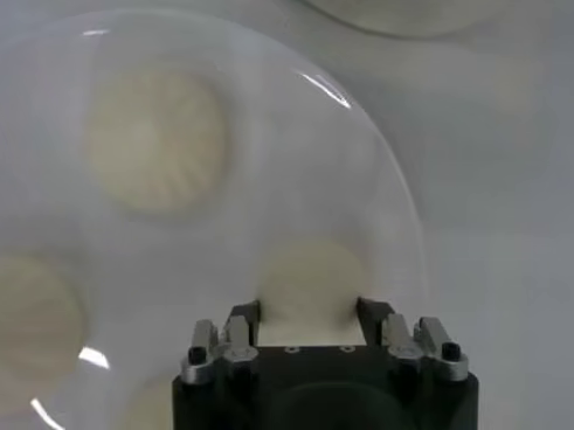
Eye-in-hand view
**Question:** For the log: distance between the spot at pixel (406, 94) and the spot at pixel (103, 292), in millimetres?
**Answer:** 241

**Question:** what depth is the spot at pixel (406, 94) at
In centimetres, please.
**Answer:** 27.8

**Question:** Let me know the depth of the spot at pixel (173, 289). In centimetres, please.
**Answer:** 23.5

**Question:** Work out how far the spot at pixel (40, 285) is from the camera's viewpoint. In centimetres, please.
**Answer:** 21.5

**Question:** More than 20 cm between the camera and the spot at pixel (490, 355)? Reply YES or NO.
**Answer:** YES

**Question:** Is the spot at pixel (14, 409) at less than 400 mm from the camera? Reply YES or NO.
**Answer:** YES

